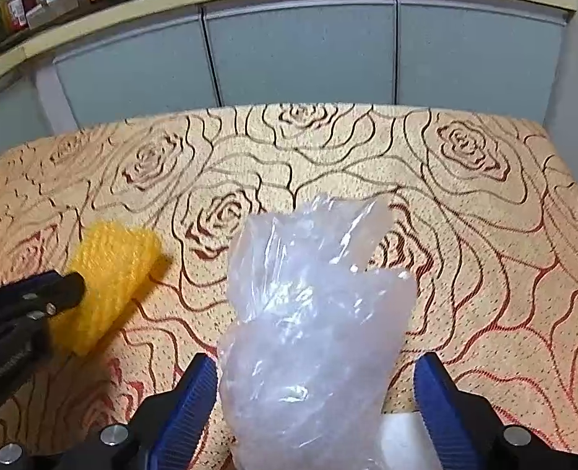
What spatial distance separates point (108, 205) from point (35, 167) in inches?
6.89

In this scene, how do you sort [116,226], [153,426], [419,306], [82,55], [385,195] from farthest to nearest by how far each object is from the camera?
1. [82,55]
2. [385,195]
3. [116,226]
4. [419,306]
5. [153,426]

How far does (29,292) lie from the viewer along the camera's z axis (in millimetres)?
153

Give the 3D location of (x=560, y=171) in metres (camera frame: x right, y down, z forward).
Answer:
(0.211, -0.055, 0.241)

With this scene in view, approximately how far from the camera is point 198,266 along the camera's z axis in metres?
0.21

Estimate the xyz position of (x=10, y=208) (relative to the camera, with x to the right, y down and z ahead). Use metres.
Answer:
(-0.273, -0.032, 0.301)

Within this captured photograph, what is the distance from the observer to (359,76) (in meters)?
0.70

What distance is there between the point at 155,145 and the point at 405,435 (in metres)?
0.30

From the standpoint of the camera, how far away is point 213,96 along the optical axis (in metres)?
0.74

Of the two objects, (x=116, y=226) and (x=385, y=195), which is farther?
(x=385, y=195)

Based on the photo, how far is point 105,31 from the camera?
63.3cm

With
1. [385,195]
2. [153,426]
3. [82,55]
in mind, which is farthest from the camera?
[82,55]

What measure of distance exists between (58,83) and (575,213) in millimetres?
939

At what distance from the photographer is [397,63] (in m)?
0.67

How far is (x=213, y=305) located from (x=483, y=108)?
75.8cm

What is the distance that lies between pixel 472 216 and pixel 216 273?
0.16 m

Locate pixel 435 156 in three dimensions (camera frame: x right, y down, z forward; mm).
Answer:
(108, -60, 266)

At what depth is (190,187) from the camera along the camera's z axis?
0.27 meters

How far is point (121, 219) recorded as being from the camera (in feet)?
0.83

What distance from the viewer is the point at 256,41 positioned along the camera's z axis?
65.9 centimetres

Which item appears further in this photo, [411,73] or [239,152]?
[411,73]

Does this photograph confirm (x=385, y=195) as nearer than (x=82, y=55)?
Yes

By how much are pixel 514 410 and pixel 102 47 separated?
0.85 m
